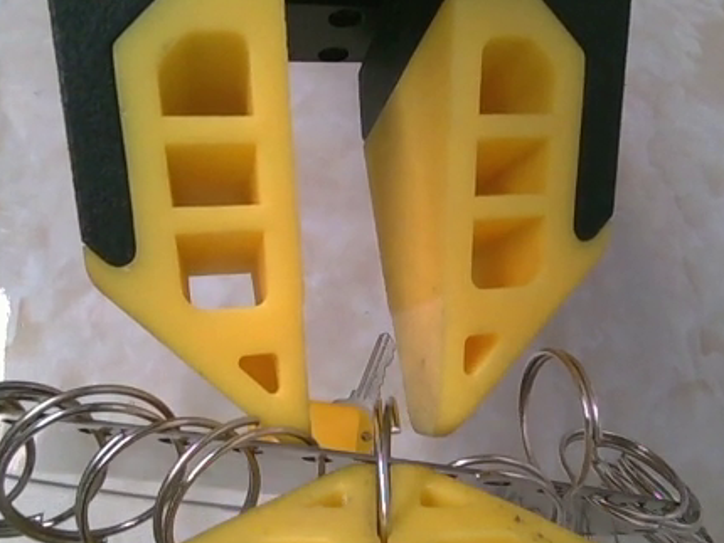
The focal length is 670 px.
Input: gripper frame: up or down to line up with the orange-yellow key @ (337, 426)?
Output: down
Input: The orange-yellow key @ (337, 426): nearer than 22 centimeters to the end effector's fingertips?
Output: yes
